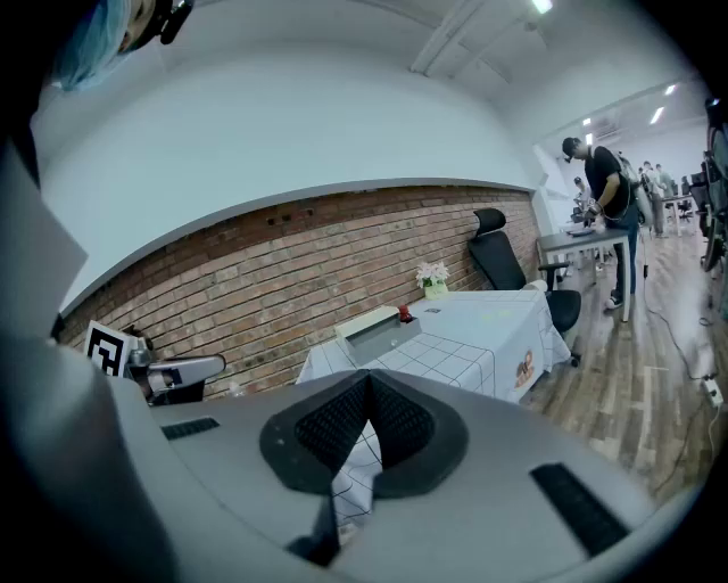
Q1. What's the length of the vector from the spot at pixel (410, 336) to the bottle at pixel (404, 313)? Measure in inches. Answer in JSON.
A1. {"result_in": 3.1}

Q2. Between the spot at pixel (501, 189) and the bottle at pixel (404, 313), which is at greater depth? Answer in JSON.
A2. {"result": "spot at pixel (501, 189)"}

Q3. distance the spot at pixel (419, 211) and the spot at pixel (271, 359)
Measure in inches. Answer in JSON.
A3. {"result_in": 46.6}

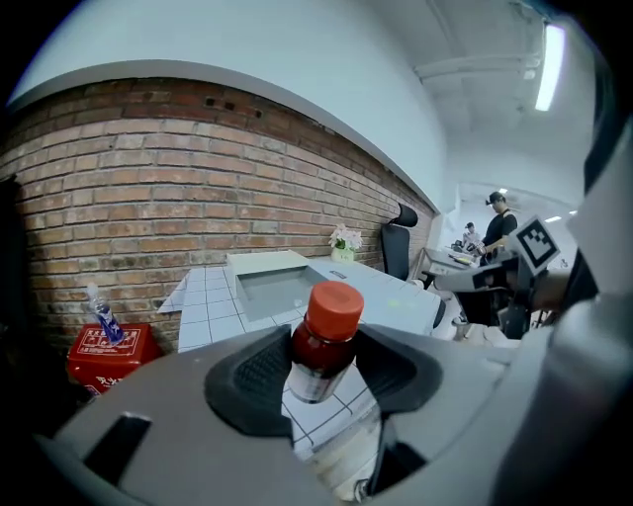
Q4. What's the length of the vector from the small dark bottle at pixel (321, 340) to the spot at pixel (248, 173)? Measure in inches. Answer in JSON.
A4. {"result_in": 24.9}

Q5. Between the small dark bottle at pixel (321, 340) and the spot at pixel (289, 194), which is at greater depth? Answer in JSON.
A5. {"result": "spot at pixel (289, 194)"}

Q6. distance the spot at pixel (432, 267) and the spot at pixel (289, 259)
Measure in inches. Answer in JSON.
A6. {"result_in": 61.0}

